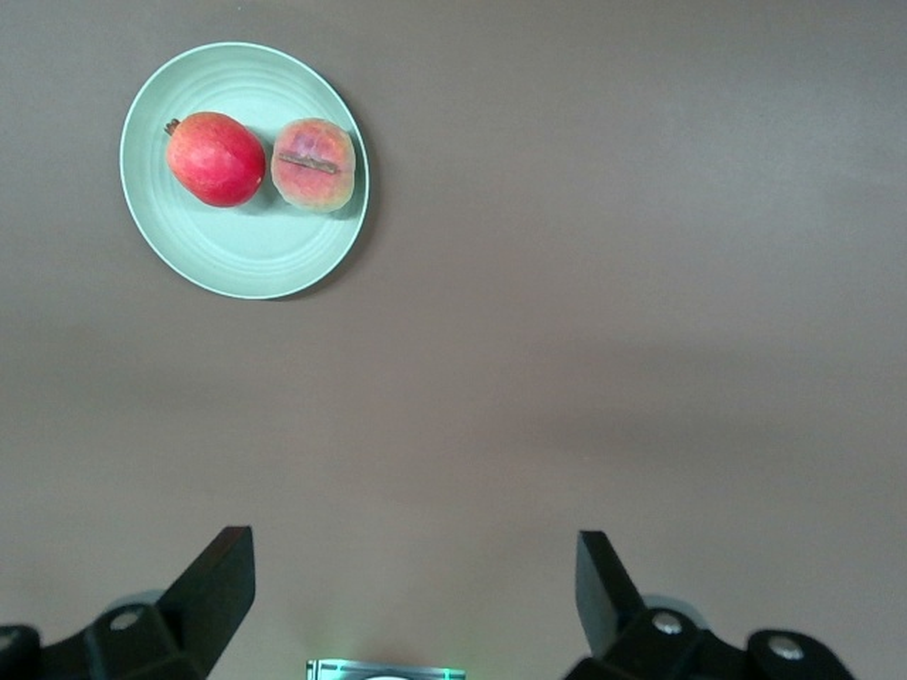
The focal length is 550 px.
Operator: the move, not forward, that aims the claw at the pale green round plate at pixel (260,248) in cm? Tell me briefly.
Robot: 17.9cm left and 10.8cm up should do it.
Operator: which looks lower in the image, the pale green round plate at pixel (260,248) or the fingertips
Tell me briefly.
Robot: The fingertips are lower in the image.
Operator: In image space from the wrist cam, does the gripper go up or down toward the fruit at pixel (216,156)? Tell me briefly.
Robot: The answer is up.
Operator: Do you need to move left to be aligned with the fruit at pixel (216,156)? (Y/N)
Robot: Y
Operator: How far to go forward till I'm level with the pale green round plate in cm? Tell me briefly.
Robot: 39.1cm forward.
